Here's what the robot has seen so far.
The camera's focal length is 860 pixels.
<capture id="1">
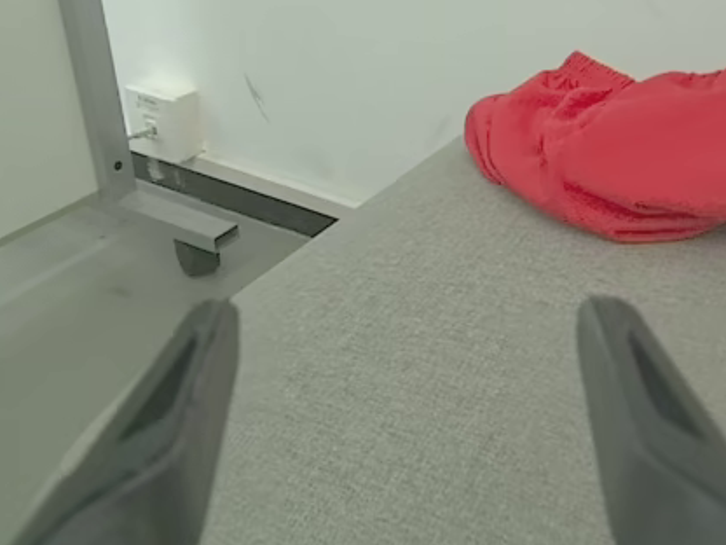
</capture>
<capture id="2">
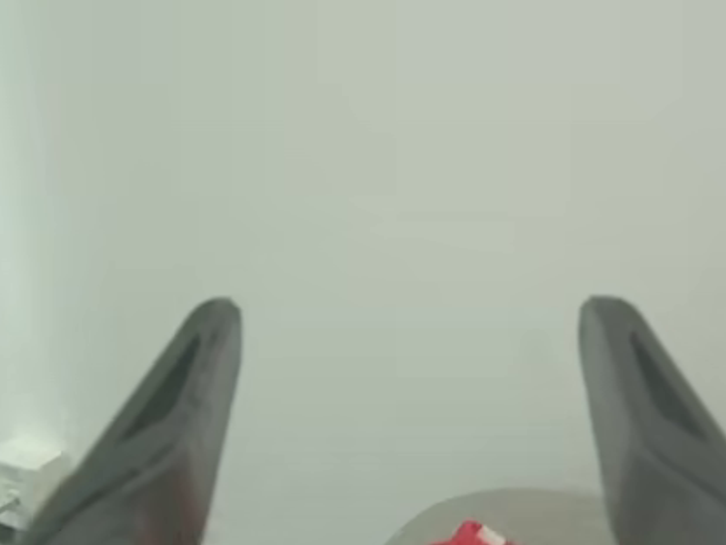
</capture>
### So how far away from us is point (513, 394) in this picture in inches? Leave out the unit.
27.4

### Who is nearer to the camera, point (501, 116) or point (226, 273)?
point (501, 116)

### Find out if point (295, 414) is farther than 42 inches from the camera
No.

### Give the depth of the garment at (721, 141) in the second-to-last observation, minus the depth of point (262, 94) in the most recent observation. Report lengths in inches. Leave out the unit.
-15.0

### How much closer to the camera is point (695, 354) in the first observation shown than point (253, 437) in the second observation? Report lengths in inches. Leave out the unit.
20.7

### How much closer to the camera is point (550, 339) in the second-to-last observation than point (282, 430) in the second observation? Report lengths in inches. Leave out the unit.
19.4

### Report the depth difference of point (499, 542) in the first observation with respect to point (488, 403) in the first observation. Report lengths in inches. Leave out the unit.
-1.9

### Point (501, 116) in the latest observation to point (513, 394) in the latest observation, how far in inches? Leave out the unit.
8.9

